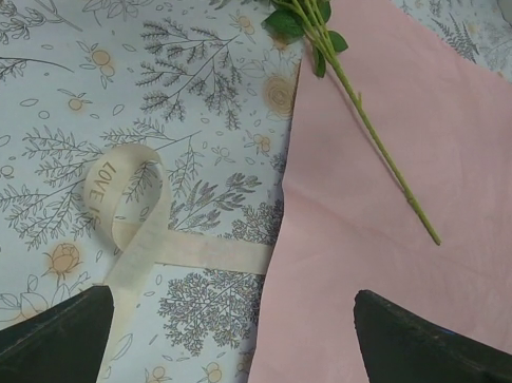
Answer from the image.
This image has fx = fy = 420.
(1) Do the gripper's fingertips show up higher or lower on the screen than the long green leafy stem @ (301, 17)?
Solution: lower
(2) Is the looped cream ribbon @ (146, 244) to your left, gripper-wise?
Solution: yes
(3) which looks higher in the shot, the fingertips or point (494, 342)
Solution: the fingertips
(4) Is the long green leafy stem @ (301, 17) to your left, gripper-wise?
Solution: no
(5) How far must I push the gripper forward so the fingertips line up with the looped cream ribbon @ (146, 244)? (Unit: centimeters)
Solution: 10.0cm
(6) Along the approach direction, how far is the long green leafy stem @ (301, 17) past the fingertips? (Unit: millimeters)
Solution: 323mm
